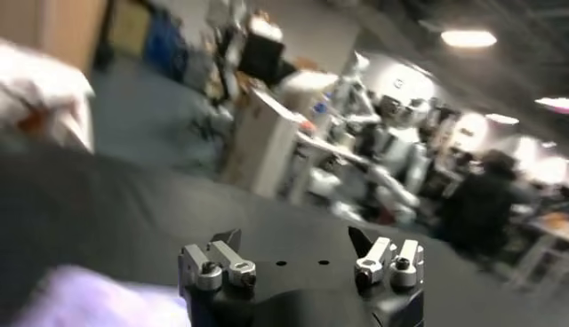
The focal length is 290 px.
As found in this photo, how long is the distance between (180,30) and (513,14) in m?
6.486

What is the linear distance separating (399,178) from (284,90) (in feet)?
4.464

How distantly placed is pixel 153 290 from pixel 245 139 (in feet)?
4.778

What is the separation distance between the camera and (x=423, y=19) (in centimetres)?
557.9

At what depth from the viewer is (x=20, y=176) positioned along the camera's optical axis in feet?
1.325

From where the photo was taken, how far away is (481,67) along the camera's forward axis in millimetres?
5746

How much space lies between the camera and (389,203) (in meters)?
2.139

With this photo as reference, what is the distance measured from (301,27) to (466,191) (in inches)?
214.63

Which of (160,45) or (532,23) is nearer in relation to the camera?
(532,23)

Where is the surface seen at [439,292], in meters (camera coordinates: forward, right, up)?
(0.593, 0.317, -0.263)

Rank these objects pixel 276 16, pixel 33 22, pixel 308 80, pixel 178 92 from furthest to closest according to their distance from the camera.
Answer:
pixel 276 16 > pixel 178 92 > pixel 308 80 > pixel 33 22

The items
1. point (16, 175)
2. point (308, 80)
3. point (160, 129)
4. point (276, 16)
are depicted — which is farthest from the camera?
point (276, 16)

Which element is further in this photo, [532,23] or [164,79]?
[164,79]

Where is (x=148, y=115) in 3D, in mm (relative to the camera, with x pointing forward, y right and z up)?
(3357, -1573, 556)

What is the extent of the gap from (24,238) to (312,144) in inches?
49.33

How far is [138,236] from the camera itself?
391mm

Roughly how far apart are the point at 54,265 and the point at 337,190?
3.442m

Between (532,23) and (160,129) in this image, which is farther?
(532,23)

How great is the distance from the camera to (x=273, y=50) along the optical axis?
209.0cm

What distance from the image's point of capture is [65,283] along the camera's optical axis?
26.1 centimetres

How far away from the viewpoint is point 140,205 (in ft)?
1.489

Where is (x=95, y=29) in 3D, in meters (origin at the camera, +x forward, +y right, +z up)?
(2.087, -1.369, 0.970)

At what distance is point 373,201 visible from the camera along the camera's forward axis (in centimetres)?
245.1
